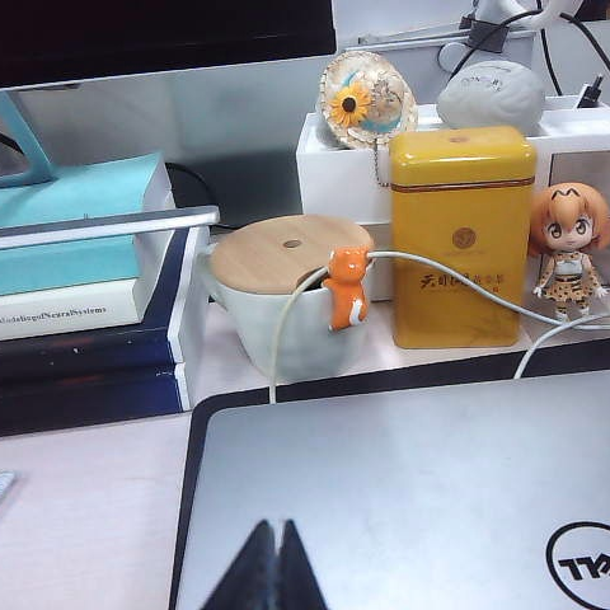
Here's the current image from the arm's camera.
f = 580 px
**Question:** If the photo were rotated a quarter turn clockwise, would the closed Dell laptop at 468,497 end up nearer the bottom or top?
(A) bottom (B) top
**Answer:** (A)

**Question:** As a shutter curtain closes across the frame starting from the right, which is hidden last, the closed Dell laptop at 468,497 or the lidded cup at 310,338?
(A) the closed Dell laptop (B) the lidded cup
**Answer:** (B)

